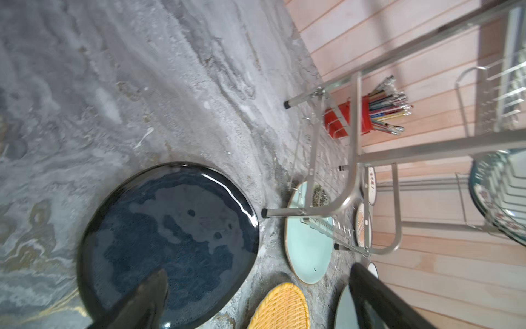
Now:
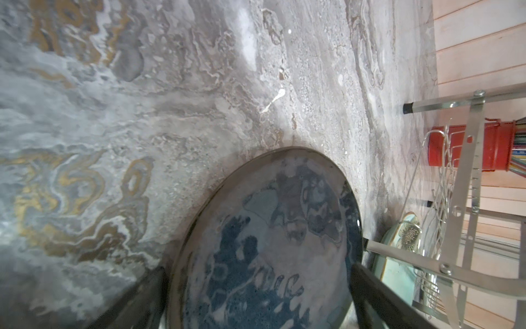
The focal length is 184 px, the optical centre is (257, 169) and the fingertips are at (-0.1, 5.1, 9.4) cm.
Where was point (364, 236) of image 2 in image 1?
[269, 208]
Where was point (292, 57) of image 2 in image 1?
[154, 104]
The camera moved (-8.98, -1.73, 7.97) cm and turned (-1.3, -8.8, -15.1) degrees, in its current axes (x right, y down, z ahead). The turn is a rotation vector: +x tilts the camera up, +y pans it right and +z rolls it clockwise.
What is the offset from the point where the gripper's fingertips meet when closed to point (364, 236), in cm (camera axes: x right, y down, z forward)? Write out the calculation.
Match in image 1: (269, 208)
Lens distortion: small
Corrected for the turn = (269, 208) rotated by (1.3, 8.8, 15.1) degrees = (287, 210)
Parallax in x = 287 - 364 = -77 px
Pixels from centre = 287 - 257 = 30 px
Depth = (focal length * move right - pixels from centre * move ahead) / parallax = (184 * (-8.98) - 30 * 7.97) / (-77) = (-1652.32 - 239.1) / (-77) = -1891.42 / (-77) = 24.6 cm
Right of the camera: about 14.4 cm
Down from the camera: about 8.3 cm
Offset = (right, down, depth) - fingertips = (14.4, 8.3, 24.6) - (-0.1, 5.1, 9.4) = (14.5, 3.2, 15.2) cm
Would closing now pinch that exact spot? no
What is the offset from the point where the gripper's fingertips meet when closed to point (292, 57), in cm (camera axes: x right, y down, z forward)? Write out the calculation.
Match in image 1: (154, 104)
Lens distortion: small
Corrected for the turn = (154, 104) rotated by (1.3, 8.8, 15.1) degrees = (207, 84)
Parallax in x = 207 - 292 = -85 px
Pixels from centre = 207 - 257 = -50 px
Depth = (focal length * move right - pixels from centre * move ahead) / parallax = (184 * (-8.98) - (-50) * 7.97) / (-85) = (-1652.32 - (-398.5)) / (-85) = -1253.82 / (-85) = 14.8 cm
Right of the camera: about 2.8 cm
Down from the camera: about -8.5 cm
Offset = (right, down, depth) - fingertips = (2.8, -8.5, 14.8) - (-0.1, 5.1, 9.4) = (2.9, -13.6, 5.4) cm
Would closing now pinch that exact spot? no
